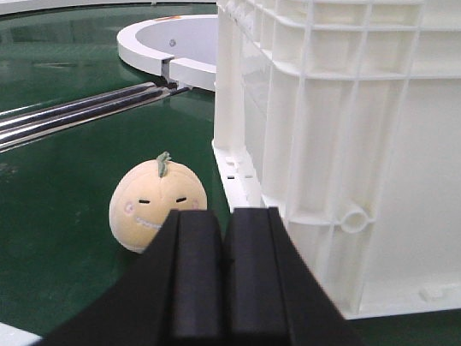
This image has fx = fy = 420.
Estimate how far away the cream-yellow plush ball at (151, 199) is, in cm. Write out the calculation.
Actual span ~ 7.8 cm
Edges: (110, 228), (192, 172)
Span in pixels = sqrt((192 - 110)**2 + (228 - 172)**2) = 99 px
Depth = focal length * actual span / span in pixels = 420 * 7.8 / 99 = 33.1 cm
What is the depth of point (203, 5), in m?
1.706
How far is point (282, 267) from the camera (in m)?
0.087
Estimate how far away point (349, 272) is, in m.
0.283
